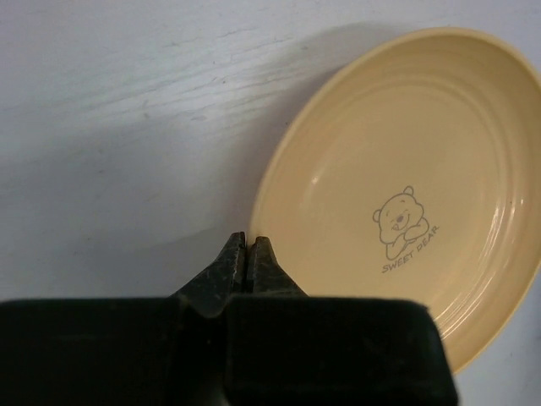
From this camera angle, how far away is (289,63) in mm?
162

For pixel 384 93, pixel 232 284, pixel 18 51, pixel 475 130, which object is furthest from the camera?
pixel 475 130

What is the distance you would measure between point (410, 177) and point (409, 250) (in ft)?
0.147

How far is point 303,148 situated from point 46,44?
115 mm

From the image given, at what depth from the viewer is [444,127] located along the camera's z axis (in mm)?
183

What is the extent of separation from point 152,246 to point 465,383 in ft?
0.822

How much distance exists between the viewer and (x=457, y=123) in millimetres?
185

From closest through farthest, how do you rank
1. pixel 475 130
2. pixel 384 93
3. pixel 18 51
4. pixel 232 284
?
pixel 232 284 < pixel 18 51 < pixel 384 93 < pixel 475 130

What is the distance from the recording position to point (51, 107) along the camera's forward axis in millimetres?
136

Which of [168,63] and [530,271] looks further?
[530,271]

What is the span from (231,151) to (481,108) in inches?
5.65

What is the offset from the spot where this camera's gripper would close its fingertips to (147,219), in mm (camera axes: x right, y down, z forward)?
(-49, -10, 6)

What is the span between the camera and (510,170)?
20.4cm

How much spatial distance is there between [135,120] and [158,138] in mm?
12

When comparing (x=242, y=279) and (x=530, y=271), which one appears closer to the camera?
(x=242, y=279)

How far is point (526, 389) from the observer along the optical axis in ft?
0.889

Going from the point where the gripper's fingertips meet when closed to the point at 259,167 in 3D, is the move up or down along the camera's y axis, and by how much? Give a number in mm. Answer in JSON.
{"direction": "up", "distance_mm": 36}

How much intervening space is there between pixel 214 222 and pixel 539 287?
0.840 ft

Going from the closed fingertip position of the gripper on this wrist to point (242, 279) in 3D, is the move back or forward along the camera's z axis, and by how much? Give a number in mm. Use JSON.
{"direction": "back", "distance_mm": 52}

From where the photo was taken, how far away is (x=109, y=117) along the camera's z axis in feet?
0.468

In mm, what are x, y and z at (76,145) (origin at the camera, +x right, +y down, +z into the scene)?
(-80, -26, 141)

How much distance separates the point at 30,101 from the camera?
13.3 cm

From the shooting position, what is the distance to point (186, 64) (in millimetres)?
148

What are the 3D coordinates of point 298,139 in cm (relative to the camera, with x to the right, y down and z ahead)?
(1.6, -3.2, 15.7)

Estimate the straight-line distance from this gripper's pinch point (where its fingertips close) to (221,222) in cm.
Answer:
2.5

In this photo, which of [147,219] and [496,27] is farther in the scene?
[496,27]

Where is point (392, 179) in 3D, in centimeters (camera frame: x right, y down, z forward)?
(7.0, -1.4, 18.1)
